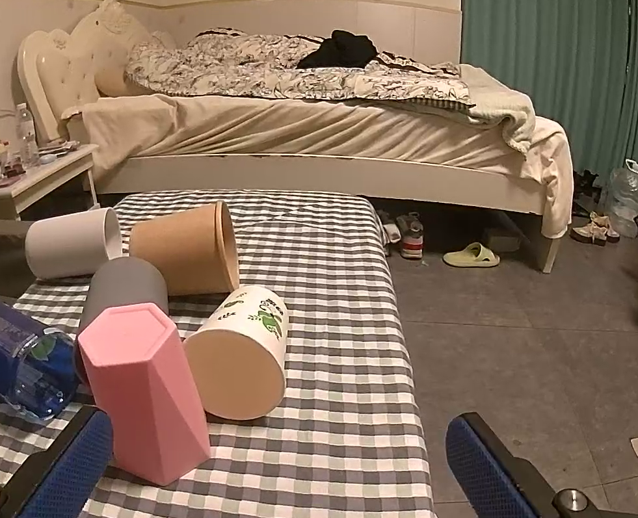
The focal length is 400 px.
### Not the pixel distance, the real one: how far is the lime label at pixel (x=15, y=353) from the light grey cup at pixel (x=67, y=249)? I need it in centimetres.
About 18.8 cm apart.

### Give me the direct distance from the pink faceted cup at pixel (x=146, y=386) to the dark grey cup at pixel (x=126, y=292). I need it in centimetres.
That's roughly 11.1 cm.

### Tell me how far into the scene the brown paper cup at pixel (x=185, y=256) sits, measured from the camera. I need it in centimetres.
Close to 32.0 cm.

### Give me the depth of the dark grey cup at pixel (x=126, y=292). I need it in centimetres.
Looks like 25.7 cm.

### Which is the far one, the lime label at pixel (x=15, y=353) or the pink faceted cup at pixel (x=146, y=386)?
The lime label, I'd say.

